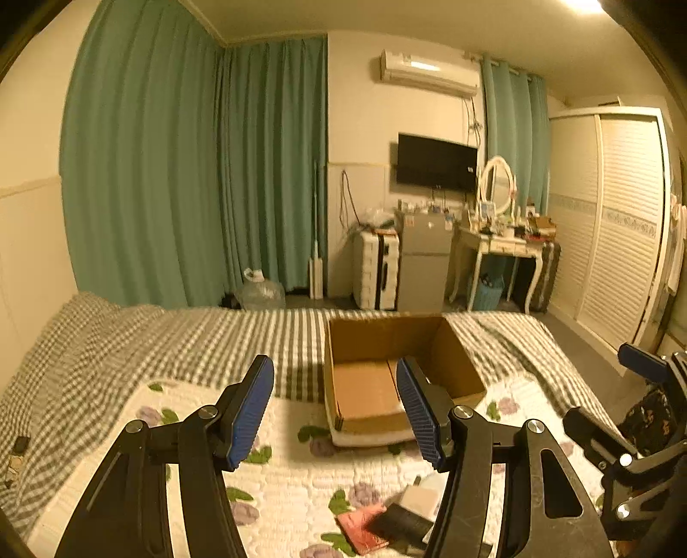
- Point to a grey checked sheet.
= 171,343
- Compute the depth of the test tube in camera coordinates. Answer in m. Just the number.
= not in this picture
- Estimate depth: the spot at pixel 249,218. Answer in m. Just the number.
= 2.15
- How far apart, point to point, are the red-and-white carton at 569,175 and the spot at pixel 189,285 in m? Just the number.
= red-and-white carton not found
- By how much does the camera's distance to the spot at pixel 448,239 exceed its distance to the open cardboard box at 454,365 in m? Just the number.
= 1.43
